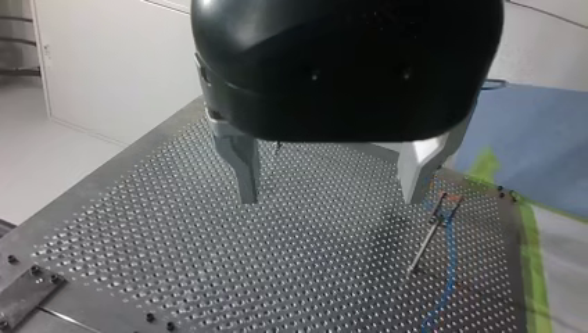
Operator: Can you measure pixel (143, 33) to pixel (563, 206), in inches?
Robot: 60.9 in
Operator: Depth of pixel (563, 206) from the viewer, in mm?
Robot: 1113 mm
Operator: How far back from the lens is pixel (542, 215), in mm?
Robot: 974 mm
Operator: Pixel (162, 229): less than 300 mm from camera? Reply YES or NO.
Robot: NO
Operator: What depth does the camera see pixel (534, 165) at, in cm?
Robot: 119.1 cm
